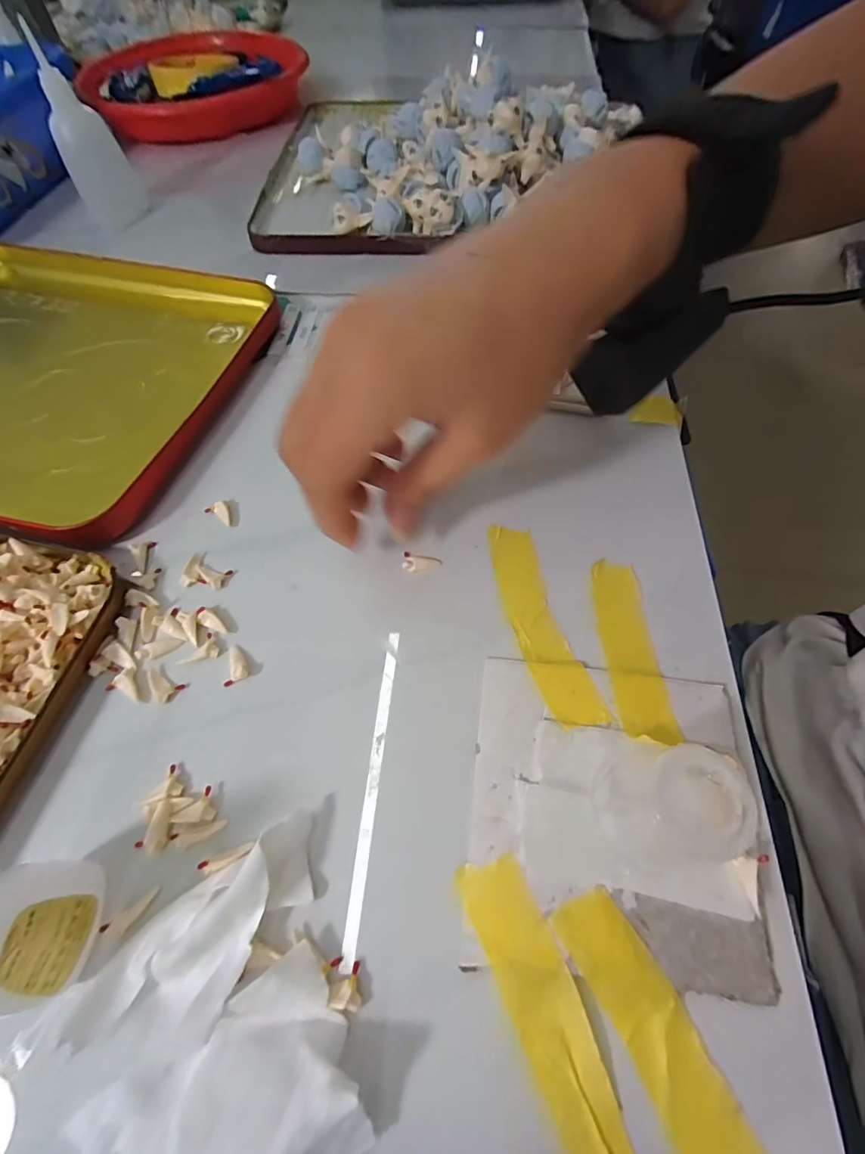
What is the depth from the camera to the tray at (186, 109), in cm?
45.7
